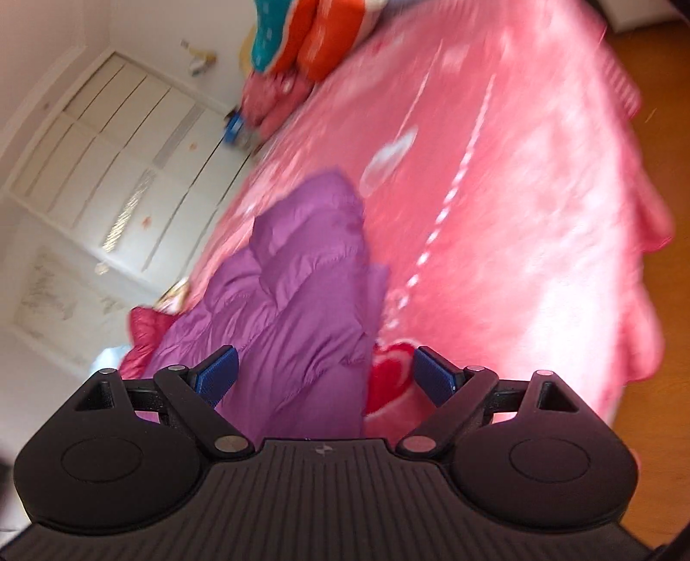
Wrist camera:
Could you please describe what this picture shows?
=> A tilted view from above a black gripper shows a crumpled purple cloth lying on a shiny pink bedspread, with colourful cushions and pale cupboard-like doors in the background.
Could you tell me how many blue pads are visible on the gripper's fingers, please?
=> Two blue pads
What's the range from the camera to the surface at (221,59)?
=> 189.3 centimetres
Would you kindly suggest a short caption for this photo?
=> Gripper facing purple cloth on pink bedspread
